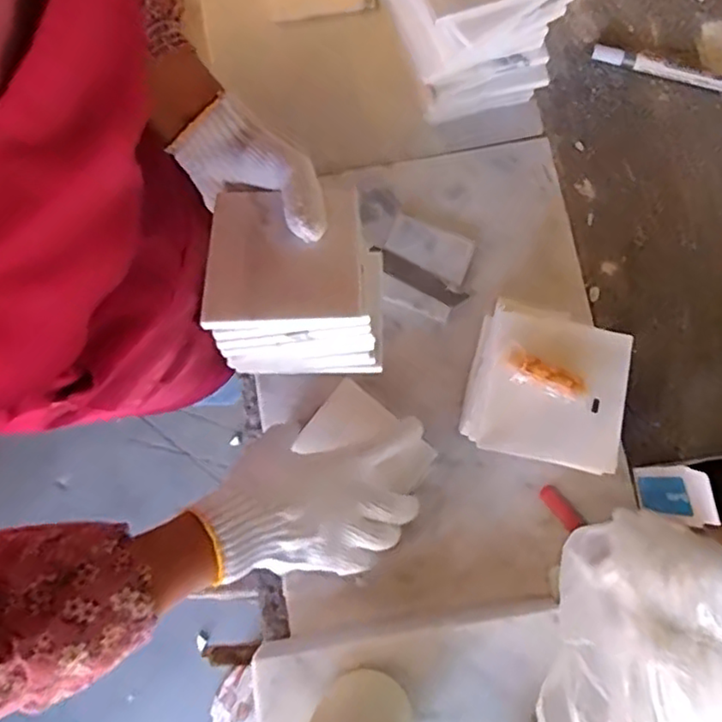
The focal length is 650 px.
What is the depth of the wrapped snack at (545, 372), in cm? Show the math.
Endpoints: (506, 356), (584, 395)
True size ≈ 6.2 cm
Size in the image = √((584 − 506)² + (395 − 356)²) = 87 px
Depth = focal length × true size ÷ size in the image = 650 × 6.2 ÷ 87 = 46.3 cm
